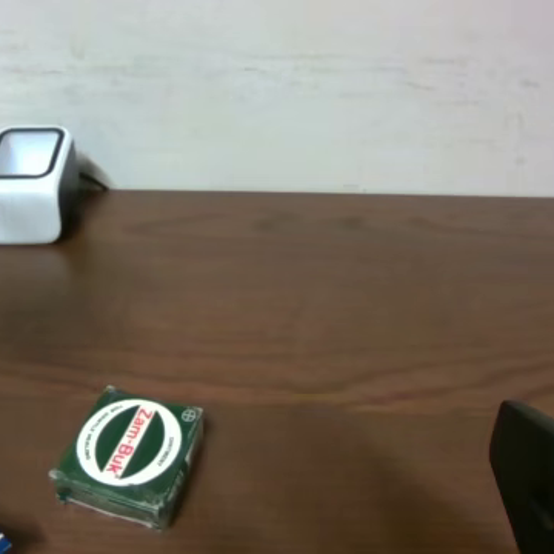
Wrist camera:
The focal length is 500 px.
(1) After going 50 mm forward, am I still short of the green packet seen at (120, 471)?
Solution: yes
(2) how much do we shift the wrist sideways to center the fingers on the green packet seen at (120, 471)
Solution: 55 mm left
